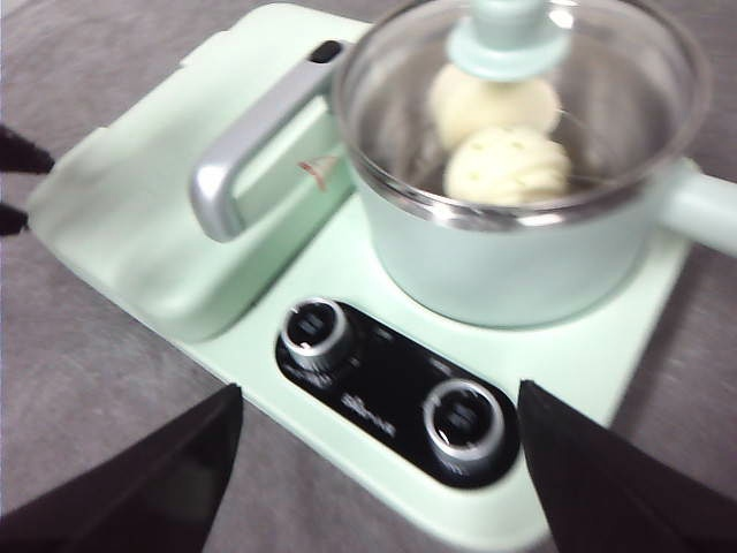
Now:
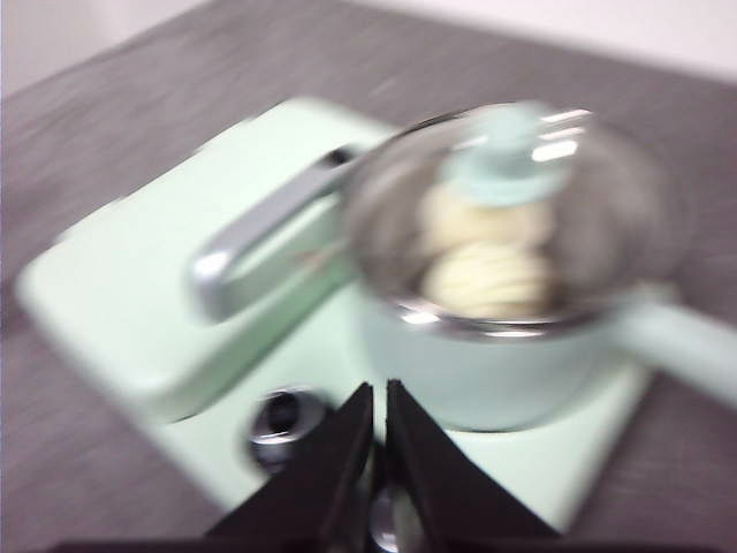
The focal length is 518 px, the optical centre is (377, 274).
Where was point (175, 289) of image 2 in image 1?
[180, 210]
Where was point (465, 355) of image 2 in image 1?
[489, 248]
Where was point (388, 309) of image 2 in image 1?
[403, 209]
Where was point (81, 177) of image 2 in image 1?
[72, 110]
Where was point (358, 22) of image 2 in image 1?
out of view
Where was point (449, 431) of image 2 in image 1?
[475, 331]
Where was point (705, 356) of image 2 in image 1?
out of view
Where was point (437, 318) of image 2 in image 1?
[457, 210]
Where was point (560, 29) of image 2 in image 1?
out of view
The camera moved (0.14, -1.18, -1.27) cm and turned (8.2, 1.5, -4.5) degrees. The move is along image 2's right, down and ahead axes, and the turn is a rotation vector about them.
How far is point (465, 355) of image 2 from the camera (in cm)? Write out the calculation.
Same point in image 1: (489, 248)
Lens distortion: small
With the camera's turn undone = (489, 248) rotated by (-8.2, -1.5, 4.5) degrees = (474, 331)
Shift in y = 331 - 355 = -24 px
Pixels from centre = 331 - 274 = 57 px
Depth = (focal length * move down - pixels from centre * move ahead) / shift = (518 * (-1.18) - 57 * (-1.27)) / (-24) = (-611.24 - (-72.39)) / (-24) = -538.85 / (-24) = 22.5 cm
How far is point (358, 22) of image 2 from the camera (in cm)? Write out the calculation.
Same point in image 1: out of view, so can't triangulate
Estimated depth: about 75.6 cm
